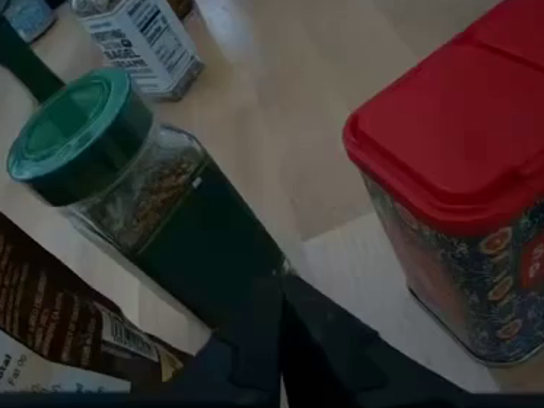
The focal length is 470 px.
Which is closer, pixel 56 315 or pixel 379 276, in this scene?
pixel 56 315

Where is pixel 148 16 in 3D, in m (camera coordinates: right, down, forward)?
(-0.079, -0.119, 0.296)

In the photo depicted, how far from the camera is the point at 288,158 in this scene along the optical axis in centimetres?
24.6

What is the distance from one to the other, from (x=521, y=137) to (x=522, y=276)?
0.119 feet

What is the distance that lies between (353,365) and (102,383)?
0.096m

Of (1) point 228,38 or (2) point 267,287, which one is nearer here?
(2) point 267,287

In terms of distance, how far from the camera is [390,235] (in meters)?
0.142

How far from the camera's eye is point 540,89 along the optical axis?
10.2 cm

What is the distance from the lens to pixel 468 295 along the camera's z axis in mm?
119

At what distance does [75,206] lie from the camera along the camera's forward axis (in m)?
0.128

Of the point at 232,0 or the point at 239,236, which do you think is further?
the point at 232,0

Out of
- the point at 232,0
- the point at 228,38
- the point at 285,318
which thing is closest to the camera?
the point at 285,318

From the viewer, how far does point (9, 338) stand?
0.373 ft

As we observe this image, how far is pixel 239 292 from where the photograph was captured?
176 mm

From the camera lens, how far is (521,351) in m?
0.144

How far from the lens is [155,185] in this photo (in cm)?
13.6

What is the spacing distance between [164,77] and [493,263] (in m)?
0.261

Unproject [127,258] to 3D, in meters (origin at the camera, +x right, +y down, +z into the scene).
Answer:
(-0.045, 0.017, 0.145)

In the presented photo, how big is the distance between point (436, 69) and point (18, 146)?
0.117 metres

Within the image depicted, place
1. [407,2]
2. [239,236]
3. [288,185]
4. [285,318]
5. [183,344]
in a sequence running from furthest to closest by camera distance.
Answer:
[407,2] > [288,185] > [183,344] > [239,236] > [285,318]

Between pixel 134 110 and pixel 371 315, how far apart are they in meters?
0.110

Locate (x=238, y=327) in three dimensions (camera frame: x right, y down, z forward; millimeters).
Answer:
(-6, 20, 77)

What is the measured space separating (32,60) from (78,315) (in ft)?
1.149
